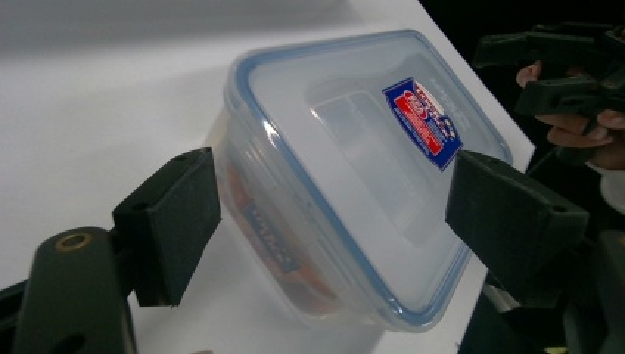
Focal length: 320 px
Q1. Could you check if the box seen at 345,170 is closer to the camera than 5cm?
A1. no

Q2. Calculate the distance from pixel 264,198 to the box seen at 345,170.
A2. They're about 3cm apart.

Q3. Depth estimate for pixel 127,87, please.
A3. 16cm or so.

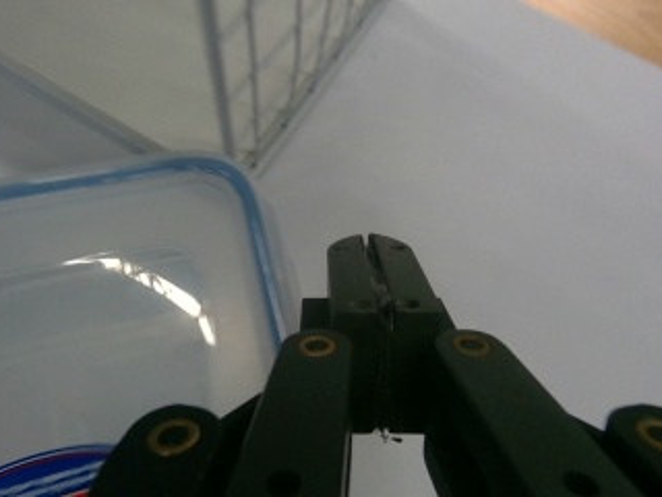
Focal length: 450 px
Q4. Could you check if the container seen at 77,311 is closer to the camera than 10cm?
A4. no

Q5. Calculate the distance from pixel 19,346 to pixel 501,408.
A5. They're about 19cm apart.

Q6. Depth estimate for pixel 280,183, please.
A6. 21cm or so.

